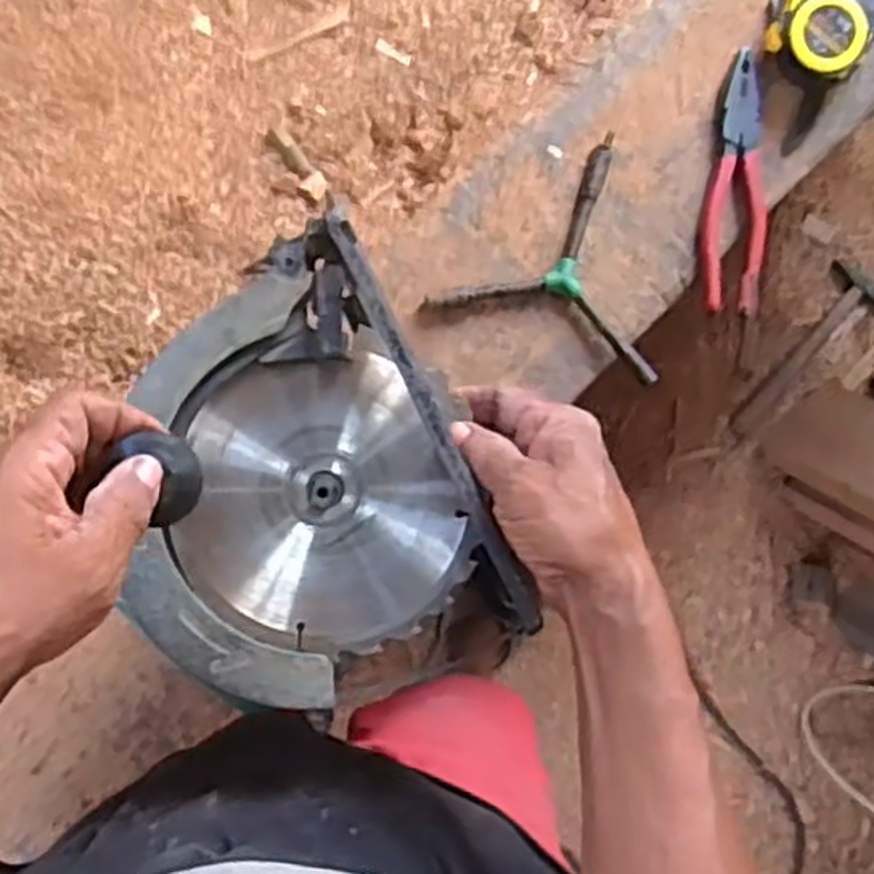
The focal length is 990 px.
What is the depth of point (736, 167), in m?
0.73
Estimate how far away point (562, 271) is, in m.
0.71
